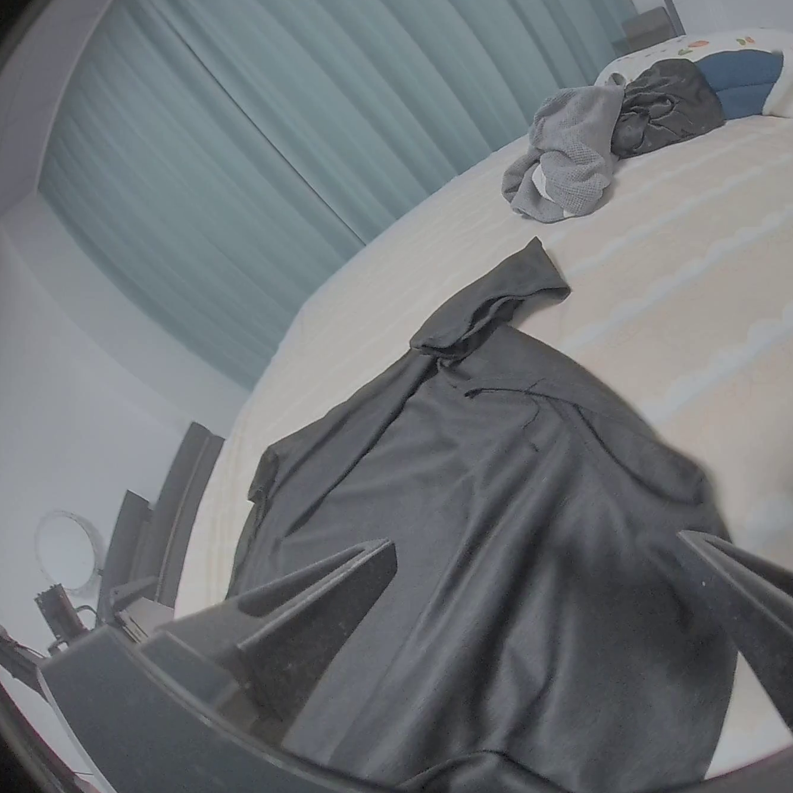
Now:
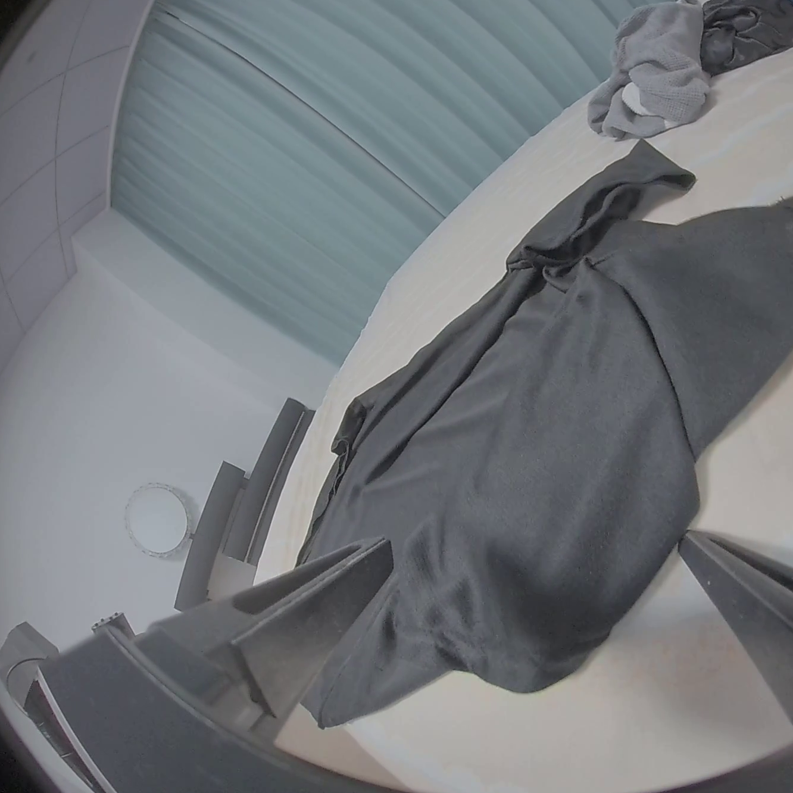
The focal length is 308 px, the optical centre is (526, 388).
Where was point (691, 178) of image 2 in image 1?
[567, 290]
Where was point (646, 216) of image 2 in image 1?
[524, 324]
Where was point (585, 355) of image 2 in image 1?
[464, 450]
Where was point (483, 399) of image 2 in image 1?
[387, 471]
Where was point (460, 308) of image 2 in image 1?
[369, 370]
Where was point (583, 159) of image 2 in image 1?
[492, 230]
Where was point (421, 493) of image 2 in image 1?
[338, 549]
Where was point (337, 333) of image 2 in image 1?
[245, 354]
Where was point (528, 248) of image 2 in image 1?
[425, 345]
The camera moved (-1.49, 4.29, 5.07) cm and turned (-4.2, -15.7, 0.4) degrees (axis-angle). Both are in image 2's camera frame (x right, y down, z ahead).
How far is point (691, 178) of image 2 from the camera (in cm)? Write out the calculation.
Match in image 1: (567, 290)
Lens distortion: too large to triangulate
Depth by eye ~ 16.7 cm
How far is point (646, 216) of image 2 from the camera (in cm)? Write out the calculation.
Match in image 1: (524, 324)
Lens distortion: too large to triangulate
Depth by eye ~ 18.6 cm
